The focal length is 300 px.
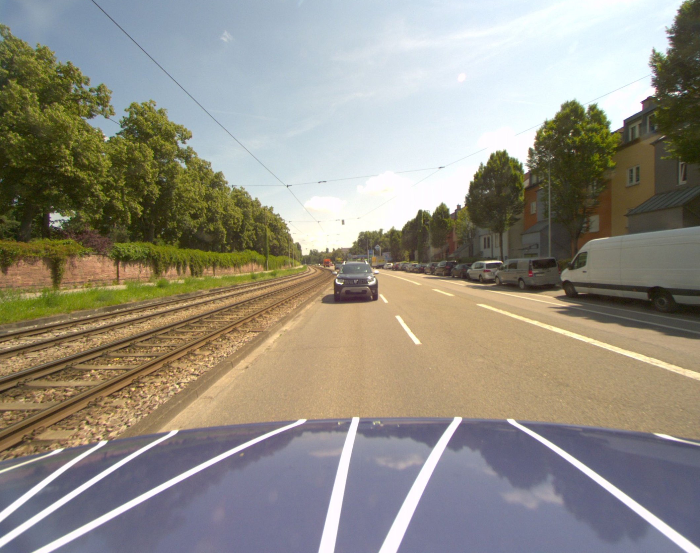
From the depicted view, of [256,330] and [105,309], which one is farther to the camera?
[105,309]

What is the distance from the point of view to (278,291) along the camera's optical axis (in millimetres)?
18905

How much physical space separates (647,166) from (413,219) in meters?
49.6

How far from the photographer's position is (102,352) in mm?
6248

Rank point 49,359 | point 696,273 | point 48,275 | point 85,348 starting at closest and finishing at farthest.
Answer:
point 49,359 < point 85,348 < point 696,273 < point 48,275

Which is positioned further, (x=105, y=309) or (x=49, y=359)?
(x=105, y=309)

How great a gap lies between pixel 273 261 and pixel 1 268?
162ft

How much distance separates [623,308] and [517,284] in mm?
7331

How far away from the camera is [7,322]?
25.9 feet

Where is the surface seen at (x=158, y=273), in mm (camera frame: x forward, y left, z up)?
(24424, 15267, 288)

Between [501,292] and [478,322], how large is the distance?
424 inches

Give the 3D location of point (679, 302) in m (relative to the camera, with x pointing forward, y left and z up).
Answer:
(8.92, -9.93, -0.77)

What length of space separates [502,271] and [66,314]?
21981 millimetres

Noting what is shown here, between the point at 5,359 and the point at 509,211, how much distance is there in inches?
1269

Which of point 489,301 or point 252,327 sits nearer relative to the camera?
point 252,327

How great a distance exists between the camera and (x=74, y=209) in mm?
18258

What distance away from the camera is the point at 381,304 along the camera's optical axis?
1203 cm

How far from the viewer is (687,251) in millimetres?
8573

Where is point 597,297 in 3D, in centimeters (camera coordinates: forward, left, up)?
(1223, -1018, -84)

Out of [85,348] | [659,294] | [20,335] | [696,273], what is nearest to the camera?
[85,348]

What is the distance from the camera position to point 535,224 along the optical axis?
30147mm

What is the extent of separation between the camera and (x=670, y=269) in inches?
357

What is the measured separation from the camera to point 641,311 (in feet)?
34.3
